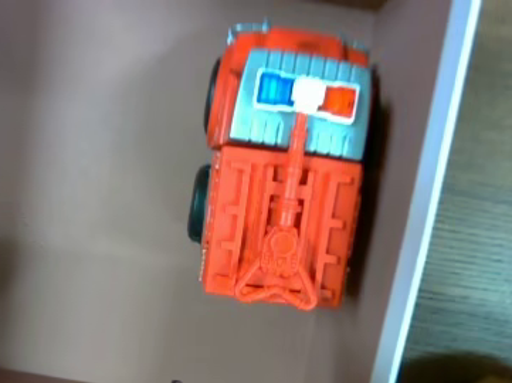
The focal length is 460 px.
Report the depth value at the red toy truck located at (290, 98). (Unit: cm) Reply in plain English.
Along the camera's viewing axis, the red toy truck located at (290, 98) is 13.7 cm out.
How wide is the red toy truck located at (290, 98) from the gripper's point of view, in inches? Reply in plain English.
For the red toy truck located at (290, 98), the width is 1.8 in.
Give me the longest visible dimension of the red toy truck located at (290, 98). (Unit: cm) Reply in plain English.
Measured along its longest side, the red toy truck located at (290, 98) is about 8.5 cm.
